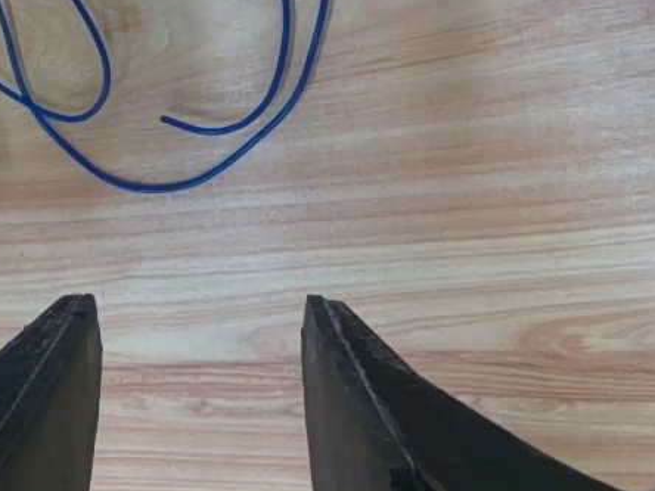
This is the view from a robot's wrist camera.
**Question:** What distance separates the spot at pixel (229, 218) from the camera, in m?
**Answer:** 0.264

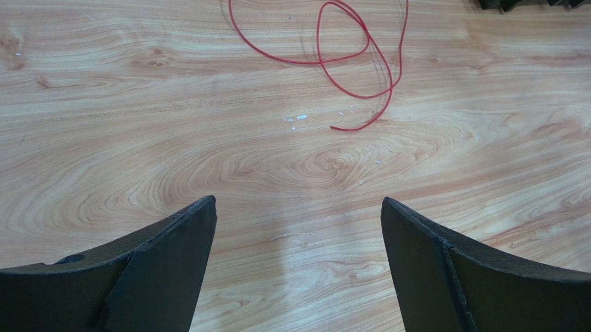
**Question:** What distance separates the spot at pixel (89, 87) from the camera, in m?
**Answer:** 0.213

